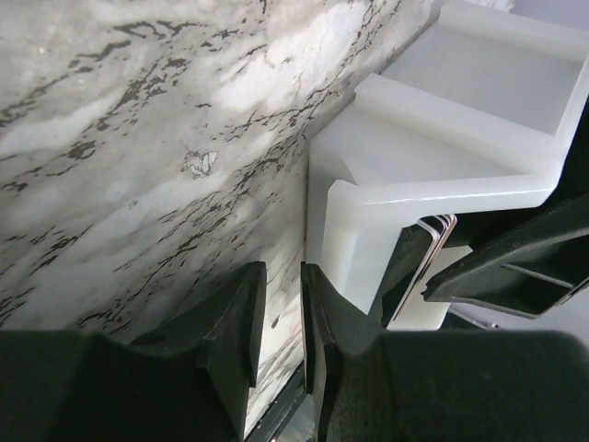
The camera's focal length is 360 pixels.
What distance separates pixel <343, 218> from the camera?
approx. 11.6 centimeters
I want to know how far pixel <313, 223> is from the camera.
approx. 17.1 centimeters
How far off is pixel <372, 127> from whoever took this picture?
approx. 13.8 centimeters
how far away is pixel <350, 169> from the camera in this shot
approx. 12.2 centimeters
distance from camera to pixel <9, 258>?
approx. 6.3 centimeters
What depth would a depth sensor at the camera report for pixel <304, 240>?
approx. 19.0 centimeters
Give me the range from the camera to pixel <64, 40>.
approx. 5.4 centimeters
